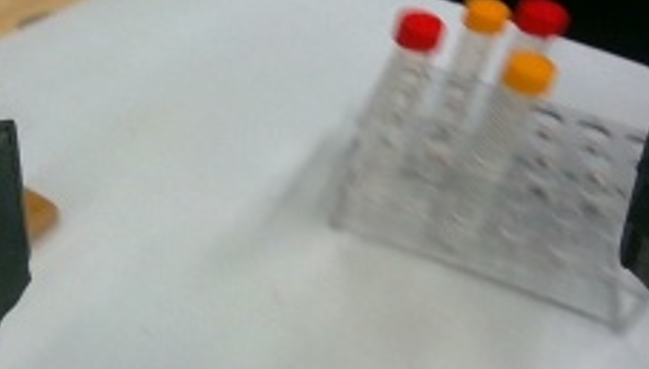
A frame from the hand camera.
Can you tell how far the point at (553,273) is from the camera?
[1] 0.58 metres
[2] 0.18 metres
[3] 1.04 metres
[4] 0.32 metres
4

If I'm looking through this camera, how far away is the point at (4,270)?
[1] 0.33 metres
[2] 0.08 metres
[3] 0.17 metres
2

I'd like the distance from the camera to the point at (278,112).
[1] 0.11 metres
[2] 0.80 metres
[3] 0.41 metres
[4] 0.21 metres
3

between the point at (264,50) and the point at (444,210) which is further from camera
[1] the point at (444,210)
[2] the point at (264,50)
2

